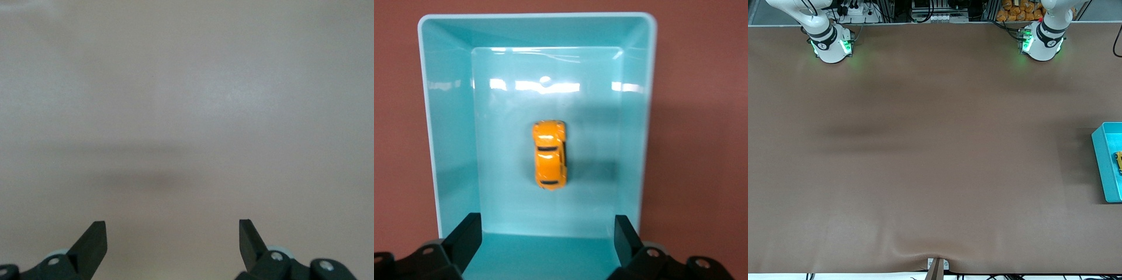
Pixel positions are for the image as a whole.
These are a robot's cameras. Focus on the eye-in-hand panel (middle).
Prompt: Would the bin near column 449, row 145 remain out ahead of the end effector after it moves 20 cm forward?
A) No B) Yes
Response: A)

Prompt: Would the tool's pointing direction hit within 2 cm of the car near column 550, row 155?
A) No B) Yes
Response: A)

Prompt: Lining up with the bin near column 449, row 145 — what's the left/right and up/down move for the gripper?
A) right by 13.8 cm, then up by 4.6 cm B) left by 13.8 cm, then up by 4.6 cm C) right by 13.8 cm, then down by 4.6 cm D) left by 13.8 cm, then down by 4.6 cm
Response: B)

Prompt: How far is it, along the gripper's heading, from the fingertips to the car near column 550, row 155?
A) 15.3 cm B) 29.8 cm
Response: A)

